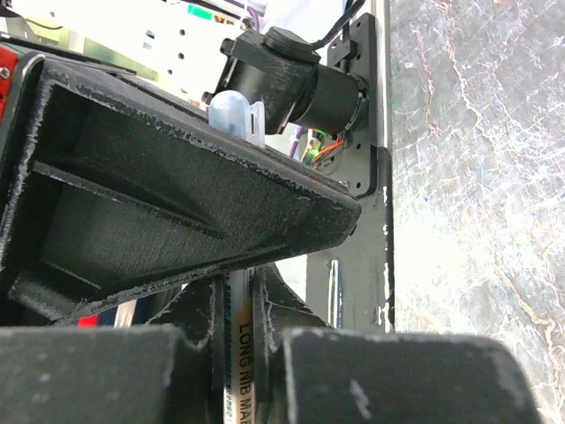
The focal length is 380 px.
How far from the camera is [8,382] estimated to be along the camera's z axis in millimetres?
29

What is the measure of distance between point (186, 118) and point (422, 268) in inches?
10.15

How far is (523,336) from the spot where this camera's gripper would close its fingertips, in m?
0.19

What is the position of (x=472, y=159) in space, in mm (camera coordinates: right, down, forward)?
(135, -37, 285)

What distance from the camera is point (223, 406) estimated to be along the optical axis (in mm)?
62

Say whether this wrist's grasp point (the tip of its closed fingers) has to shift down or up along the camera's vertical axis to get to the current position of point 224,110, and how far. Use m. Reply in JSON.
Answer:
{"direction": "up", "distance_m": 0.044}

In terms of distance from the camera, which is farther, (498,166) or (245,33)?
(245,33)

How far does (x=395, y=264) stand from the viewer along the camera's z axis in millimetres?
326

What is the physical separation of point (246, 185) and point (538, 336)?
217 mm

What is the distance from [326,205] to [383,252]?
254 mm

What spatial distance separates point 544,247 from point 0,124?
268 mm

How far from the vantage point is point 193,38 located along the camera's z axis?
310 millimetres

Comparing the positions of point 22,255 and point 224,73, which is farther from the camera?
point 224,73

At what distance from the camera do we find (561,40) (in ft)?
0.81

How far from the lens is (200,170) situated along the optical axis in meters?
0.10

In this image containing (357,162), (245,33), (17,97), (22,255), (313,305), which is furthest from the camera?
(313,305)

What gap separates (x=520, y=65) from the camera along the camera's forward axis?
26.7 cm

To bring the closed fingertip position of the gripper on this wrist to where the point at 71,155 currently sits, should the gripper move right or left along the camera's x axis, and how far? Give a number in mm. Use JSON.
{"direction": "left", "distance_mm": 38}

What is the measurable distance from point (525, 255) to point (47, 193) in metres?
0.26

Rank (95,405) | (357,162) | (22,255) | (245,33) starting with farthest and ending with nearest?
(357,162) > (245,33) > (22,255) > (95,405)

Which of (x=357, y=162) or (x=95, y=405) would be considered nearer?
(x=95, y=405)

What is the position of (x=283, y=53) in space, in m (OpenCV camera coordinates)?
(0.000, -0.131, 0.316)

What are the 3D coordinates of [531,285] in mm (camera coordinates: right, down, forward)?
(146, 43, 237)

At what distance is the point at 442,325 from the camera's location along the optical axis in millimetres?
281

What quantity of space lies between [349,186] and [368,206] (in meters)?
0.03

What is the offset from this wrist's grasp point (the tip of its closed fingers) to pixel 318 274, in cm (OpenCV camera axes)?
(5.3, 4.8, 25.8)

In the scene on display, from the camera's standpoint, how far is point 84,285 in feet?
0.34
